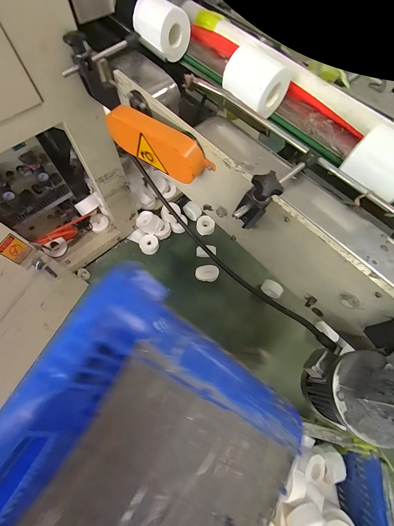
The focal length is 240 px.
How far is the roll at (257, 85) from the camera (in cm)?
51.6
